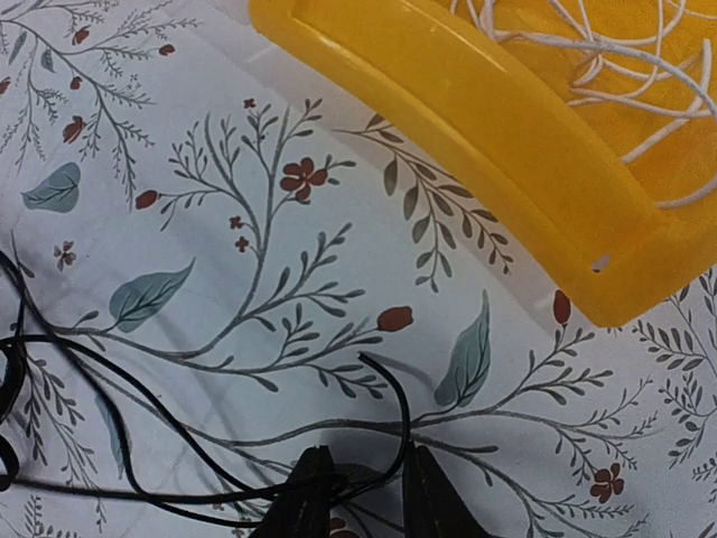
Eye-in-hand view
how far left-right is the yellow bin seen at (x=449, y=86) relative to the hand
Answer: 17 millimetres right
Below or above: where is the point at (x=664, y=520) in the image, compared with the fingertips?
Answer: below
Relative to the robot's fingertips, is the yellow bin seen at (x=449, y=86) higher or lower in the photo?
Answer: higher
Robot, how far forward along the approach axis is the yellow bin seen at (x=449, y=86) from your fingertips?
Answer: about 16 millimetres
